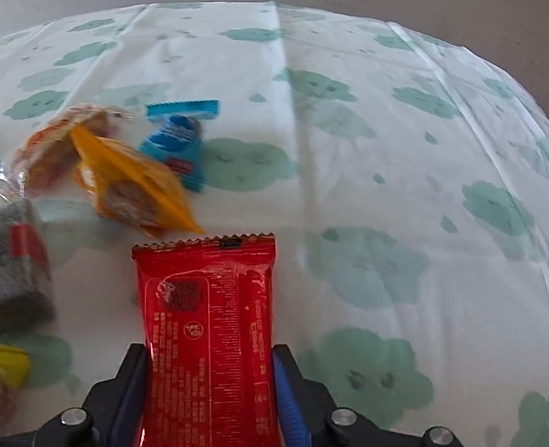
### depth from camera for the point at <49, 369>
Tell me briefly.
108 mm, roughly.

### Where along the depth axis is the point at <292, 175>, counting from the camera? Tell me briefly.
Roughly 190 mm from the viewpoint.

### At what distance from the camera does the point at <393, 330> appear? Tell me briefly.
Roughly 140 mm.

### how about the point at <282, 322>, is it farther than 70 mm from the camera
Write 1 for yes and 0 for no.
1

### What depth would a depth sensor at the camera report for the point at <314, 195>? Tell me briefly.
It's about 183 mm away.

### Now determine: the point at <176, 208> or the point at <277, 152>, which is farther from the camera? Tell me briefly.
Looks like the point at <277, 152>.

